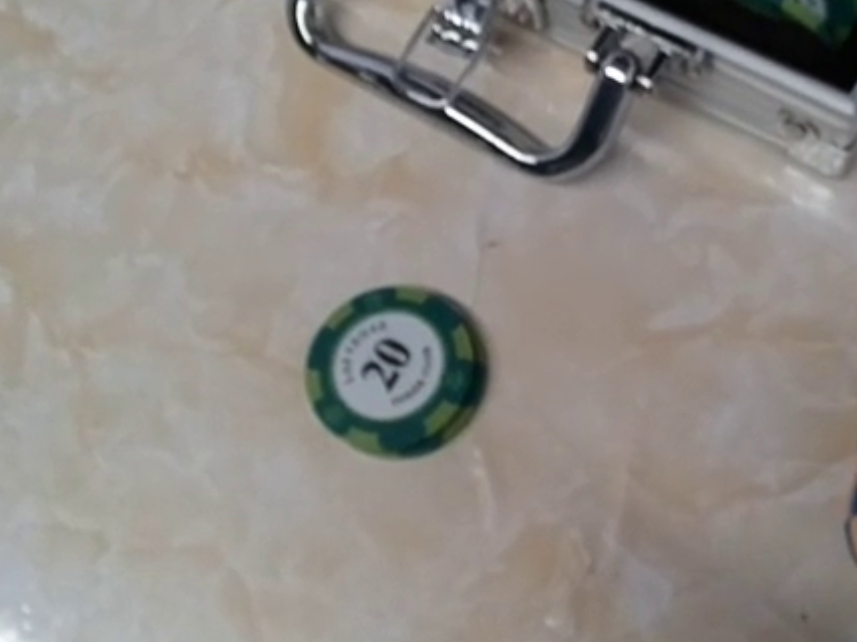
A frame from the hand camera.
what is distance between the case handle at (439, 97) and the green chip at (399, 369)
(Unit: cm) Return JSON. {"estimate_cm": 7.1}
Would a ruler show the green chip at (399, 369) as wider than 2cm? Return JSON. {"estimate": true}
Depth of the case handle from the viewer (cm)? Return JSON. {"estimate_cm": 25.8}
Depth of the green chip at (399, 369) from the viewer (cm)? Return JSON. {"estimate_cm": 23.3}
